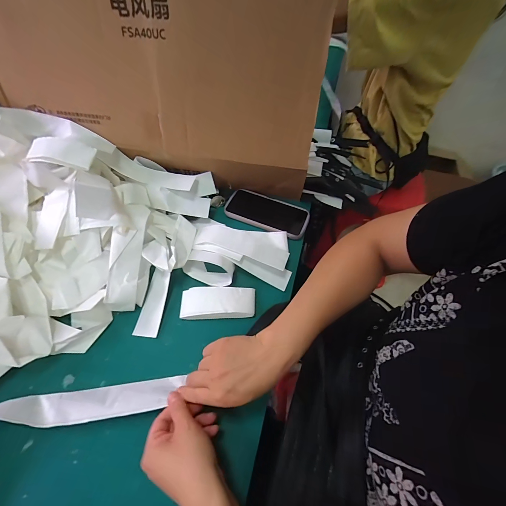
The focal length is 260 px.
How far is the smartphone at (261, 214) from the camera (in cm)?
53.7
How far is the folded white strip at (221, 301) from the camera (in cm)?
41.7
